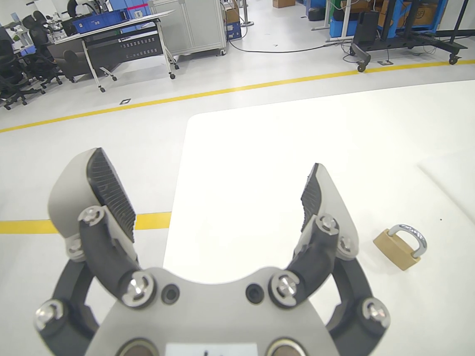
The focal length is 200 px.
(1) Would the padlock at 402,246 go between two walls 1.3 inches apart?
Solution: no
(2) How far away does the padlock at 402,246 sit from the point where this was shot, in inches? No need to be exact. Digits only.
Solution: 9
